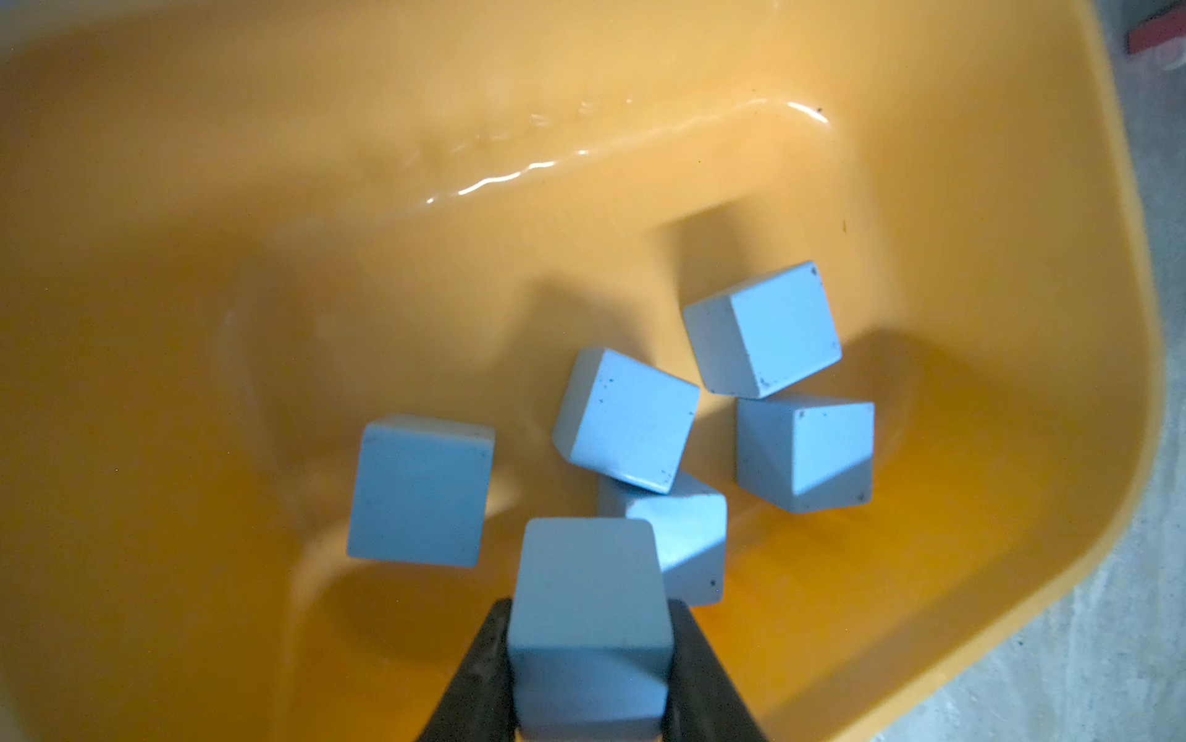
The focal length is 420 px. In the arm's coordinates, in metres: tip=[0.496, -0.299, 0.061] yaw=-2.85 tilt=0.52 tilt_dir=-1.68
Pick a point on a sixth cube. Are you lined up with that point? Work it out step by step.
Sixth cube: at (584, 564)
Where the gripper would land: (586, 613)
Error right in the image ≈ -0.003 m
Error up in the image ≈ 0.017 m
Image right, in the arm's axes = (cos(yaw), sin(yaw)) = (cos(-2.85), sin(-2.85)) = (-0.958, -0.287)
Image up, in the arm's axes = (-sin(yaw), cos(yaw)) = (0.287, -0.958)
Move = error right × image right + error up × image up = -0.003 × (-0.958, -0.287) + 0.017 × (0.287, -0.958) = (0.008, -0.015) m
Target = tip + move = (0.496, -0.299) + (0.008, -0.015) = (0.504, -0.314) m
Distance to move = √(0.008² + (-0.015)²) = 0.017 m
Lined up (within 0.02 m)? 0.017 < 0.02, so yes
